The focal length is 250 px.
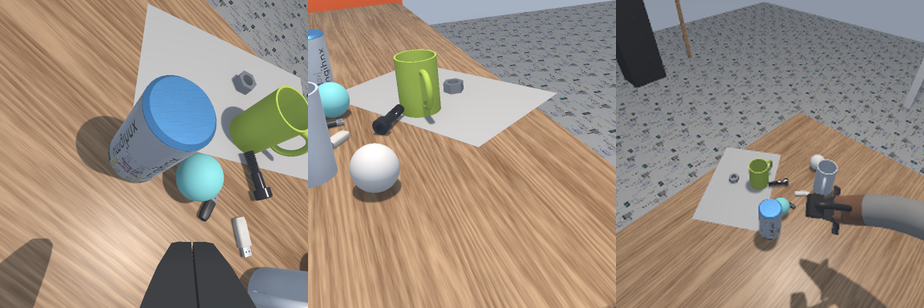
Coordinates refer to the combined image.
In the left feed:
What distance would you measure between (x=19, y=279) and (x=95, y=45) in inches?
10.61

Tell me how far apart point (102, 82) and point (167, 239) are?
20.4 centimetres

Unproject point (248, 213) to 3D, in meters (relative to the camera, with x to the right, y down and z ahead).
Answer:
(0.131, 0.084, 0.333)

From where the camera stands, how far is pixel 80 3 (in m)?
0.335

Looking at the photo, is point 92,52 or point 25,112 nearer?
point 25,112

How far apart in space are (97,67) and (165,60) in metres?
0.102

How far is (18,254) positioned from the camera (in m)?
0.225

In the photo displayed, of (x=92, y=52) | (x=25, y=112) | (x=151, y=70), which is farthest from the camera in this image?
(x=151, y=70)

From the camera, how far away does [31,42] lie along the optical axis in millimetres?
292

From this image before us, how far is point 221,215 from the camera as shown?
0.316 meters

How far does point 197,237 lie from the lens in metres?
0.293

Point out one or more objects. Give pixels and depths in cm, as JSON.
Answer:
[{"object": "plug", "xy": [207, 209], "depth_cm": 29.9}, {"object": "ball", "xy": [199, 177], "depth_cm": 25.9}, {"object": "can", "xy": [162, 129], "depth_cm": 17.5}, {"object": "bolt", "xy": [257, 178], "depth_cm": 33.6}, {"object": "USB stick", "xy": [243, 235], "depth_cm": 30.6}]

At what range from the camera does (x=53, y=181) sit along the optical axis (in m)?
0.254

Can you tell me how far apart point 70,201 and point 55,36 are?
19.8 cm

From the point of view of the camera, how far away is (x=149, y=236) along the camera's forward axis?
272mm

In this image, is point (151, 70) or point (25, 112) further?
point (151, 70)

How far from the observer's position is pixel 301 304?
208 mm

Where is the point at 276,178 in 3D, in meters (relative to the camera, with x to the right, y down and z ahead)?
(0.194, 0.039, 0.375)
